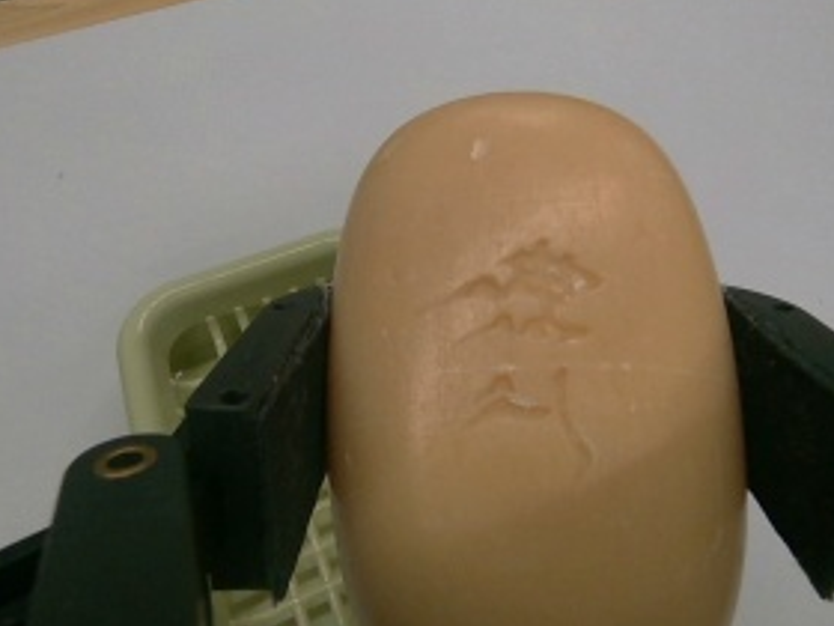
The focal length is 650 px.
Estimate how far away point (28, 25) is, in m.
0.32
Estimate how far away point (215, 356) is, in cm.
19.4
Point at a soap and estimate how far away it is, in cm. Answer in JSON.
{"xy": [537, 457], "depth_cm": 7.1}
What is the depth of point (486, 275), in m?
0.08
